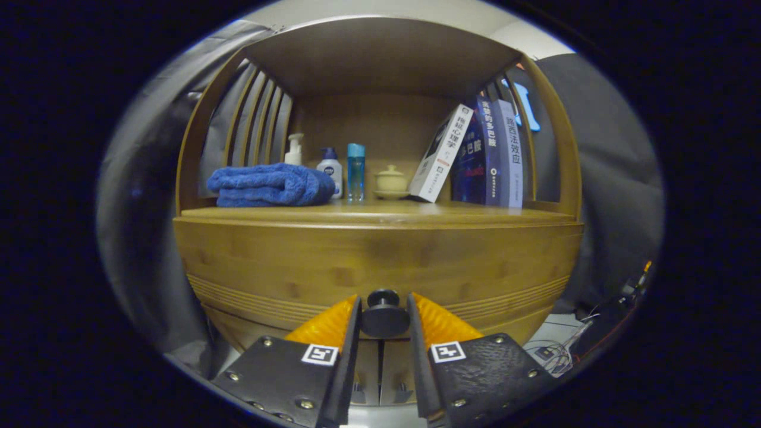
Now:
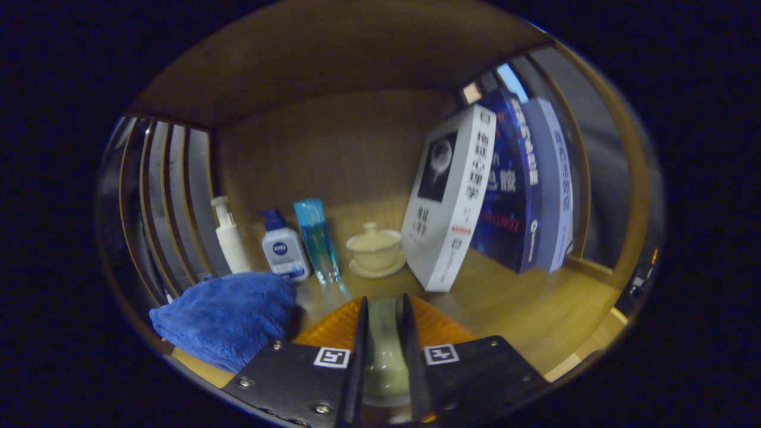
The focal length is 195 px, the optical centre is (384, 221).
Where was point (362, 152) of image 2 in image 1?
[395, 130]
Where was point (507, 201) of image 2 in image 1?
[477, 158]
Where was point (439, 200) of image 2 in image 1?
[434, 152]
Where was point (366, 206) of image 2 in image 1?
[390, 163]
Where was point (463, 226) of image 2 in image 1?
[444, 160]
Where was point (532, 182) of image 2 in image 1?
[491, 144]
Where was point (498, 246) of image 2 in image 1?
[474, 195]
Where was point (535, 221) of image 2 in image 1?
[494, 169]
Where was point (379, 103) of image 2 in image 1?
[412, 103]
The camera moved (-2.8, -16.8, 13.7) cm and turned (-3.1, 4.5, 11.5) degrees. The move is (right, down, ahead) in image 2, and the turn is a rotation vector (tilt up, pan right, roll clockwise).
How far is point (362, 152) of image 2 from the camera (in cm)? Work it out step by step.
Match in image 1: (395, 130)
Lens distortion: too large to triangulate
Estimated depth ≈ 32.6 cm
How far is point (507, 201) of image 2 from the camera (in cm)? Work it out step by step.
Match in image 1: (477, 158)
Lens distortion: too large to triangulate
Estimated depth ≈ 20.7 cm
